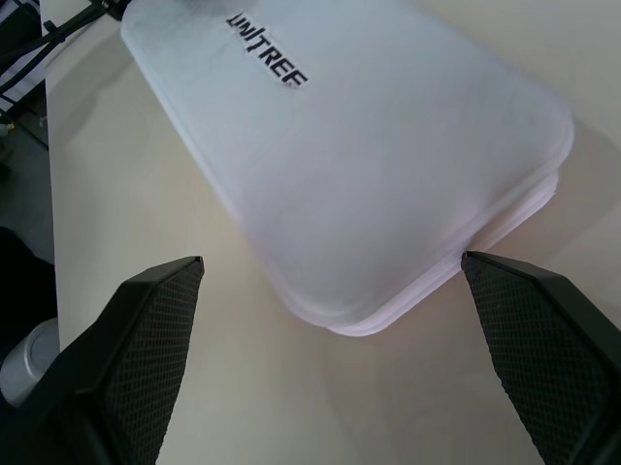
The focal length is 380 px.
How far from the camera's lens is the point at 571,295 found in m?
0.069

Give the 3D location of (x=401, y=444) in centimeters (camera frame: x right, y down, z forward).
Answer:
(2.4, 5.3, 9.4)

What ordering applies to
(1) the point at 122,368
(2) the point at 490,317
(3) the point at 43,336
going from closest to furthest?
1. (1) the point at 122,368
2. (2) the point at 490,317
3. (3) the point at 43,336

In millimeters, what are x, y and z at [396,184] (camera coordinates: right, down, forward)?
(23, -12, 96)

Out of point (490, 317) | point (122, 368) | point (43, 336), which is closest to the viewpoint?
point (122, 368)

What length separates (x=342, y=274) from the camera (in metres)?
0.093

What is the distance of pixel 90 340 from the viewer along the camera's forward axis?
61mm

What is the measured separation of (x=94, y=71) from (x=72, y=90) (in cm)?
2.1

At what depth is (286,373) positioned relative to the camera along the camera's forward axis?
112mm

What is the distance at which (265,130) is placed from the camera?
4.87 inches

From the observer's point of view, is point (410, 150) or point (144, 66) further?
point (144, 66)

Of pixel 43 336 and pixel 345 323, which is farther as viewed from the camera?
pixel 43 336

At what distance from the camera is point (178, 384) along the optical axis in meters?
0.080

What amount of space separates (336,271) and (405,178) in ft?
0.095

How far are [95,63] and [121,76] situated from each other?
0.044 m

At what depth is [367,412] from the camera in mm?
102

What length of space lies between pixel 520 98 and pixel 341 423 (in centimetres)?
9.7

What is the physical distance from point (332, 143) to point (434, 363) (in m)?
0.065

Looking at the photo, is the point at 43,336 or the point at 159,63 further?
the point at 43,336

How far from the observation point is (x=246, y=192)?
0.114 metres

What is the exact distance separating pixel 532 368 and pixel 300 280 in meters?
0.053

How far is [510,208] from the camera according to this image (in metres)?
0.091

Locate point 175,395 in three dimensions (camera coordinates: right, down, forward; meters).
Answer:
(-0.027, 0.033, 0.078)
